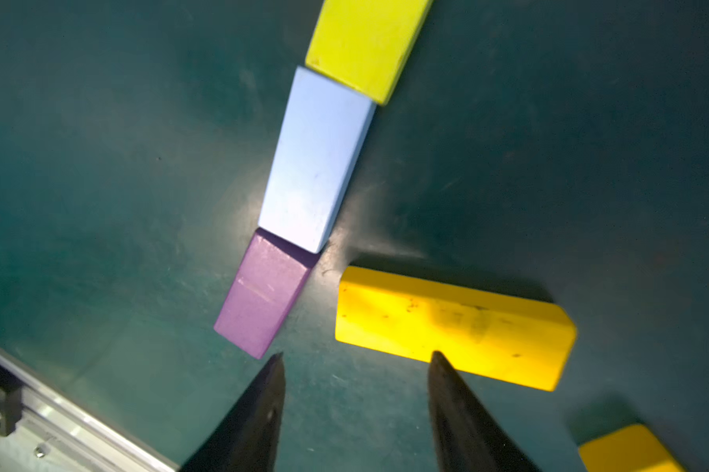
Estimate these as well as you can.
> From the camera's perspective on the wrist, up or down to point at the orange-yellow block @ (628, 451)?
down
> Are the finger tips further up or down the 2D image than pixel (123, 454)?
up
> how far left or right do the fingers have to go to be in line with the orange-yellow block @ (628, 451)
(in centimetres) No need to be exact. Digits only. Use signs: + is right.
12
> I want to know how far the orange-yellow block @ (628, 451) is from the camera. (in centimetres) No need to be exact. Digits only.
11
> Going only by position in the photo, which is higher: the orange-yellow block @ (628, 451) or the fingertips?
the fingertips
